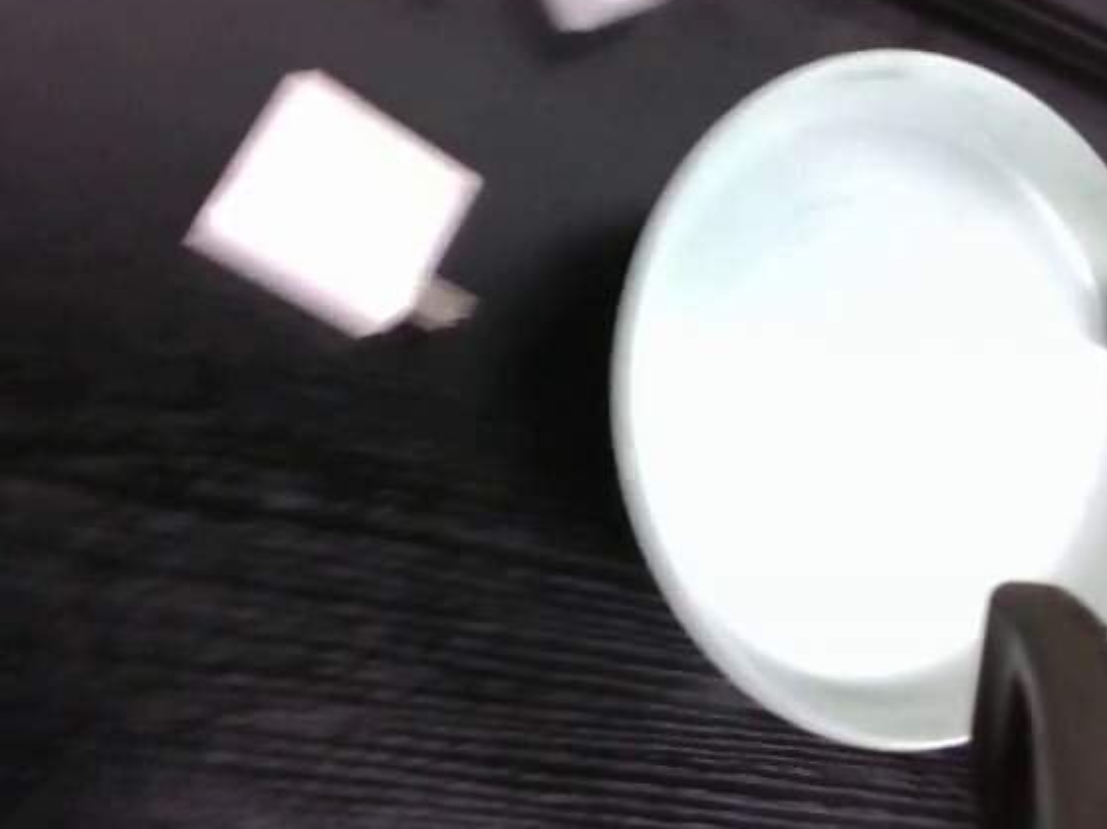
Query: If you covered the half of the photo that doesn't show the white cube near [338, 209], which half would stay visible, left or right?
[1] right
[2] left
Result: [2] left
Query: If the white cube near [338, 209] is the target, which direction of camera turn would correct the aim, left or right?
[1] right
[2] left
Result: [2] left
